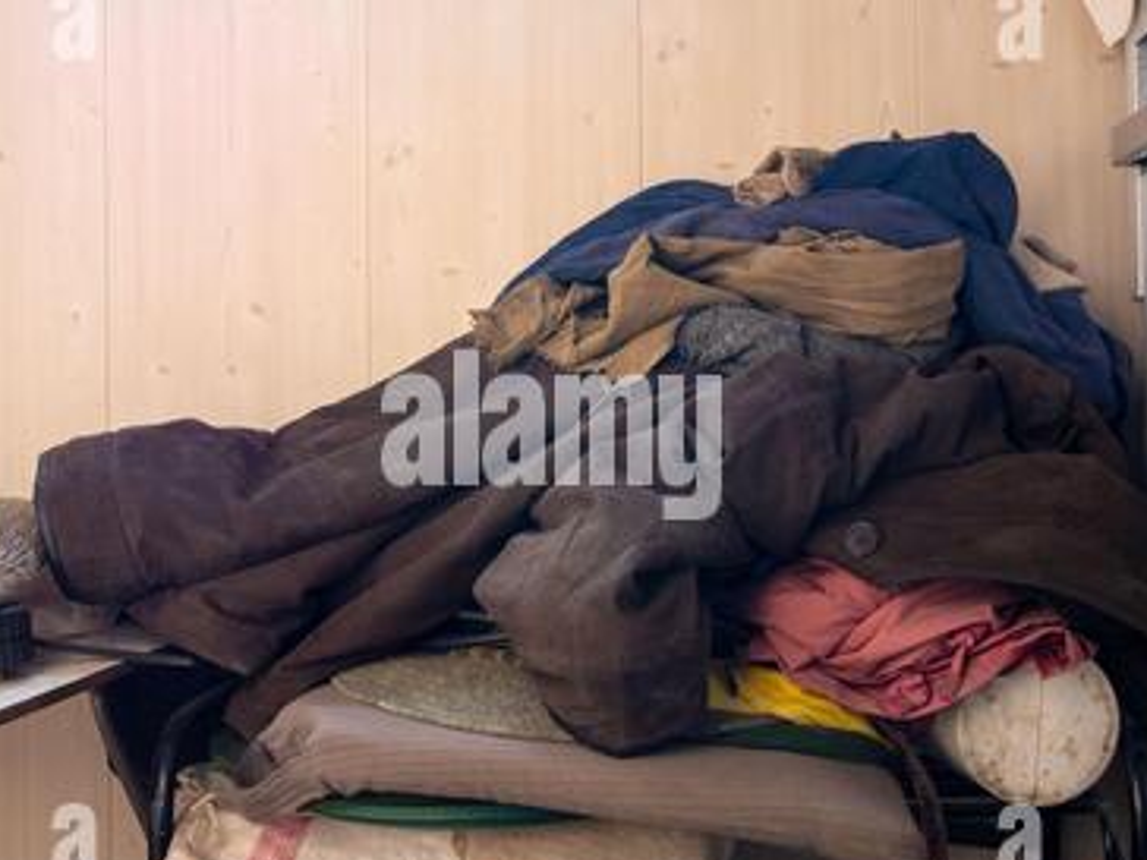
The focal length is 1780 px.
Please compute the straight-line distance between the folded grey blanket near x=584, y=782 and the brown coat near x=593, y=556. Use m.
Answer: 0.195m.
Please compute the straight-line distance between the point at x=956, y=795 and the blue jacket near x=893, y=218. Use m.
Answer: 0.582m.
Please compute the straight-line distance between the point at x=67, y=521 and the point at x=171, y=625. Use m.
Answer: 0.141m.
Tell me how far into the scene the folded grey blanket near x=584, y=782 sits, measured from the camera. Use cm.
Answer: 152.9cm.
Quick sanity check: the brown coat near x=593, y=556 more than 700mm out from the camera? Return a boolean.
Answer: True
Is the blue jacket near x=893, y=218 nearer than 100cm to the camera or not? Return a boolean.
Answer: False
